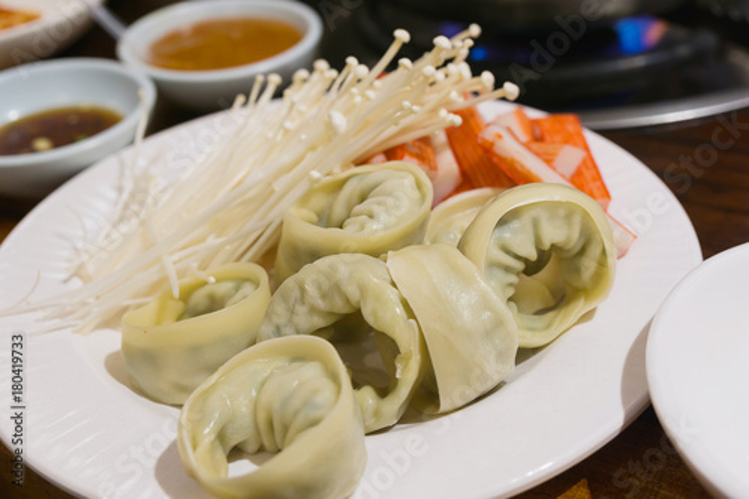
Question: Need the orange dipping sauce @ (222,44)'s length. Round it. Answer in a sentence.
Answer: I'd say 0.08 m.

